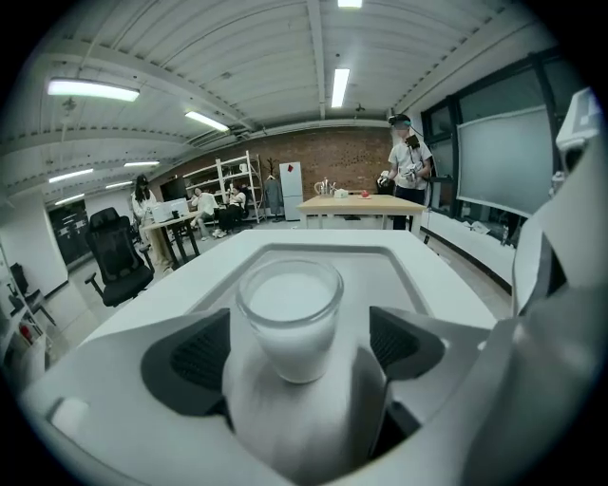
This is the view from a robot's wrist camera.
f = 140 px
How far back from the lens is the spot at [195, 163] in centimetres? About 342 centimetres.
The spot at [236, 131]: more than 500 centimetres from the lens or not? No.
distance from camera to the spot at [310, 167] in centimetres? About 321 centimetres.
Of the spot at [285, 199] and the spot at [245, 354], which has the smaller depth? The spot at [245, 354].
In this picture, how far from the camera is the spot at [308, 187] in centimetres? About 338 centimetres.
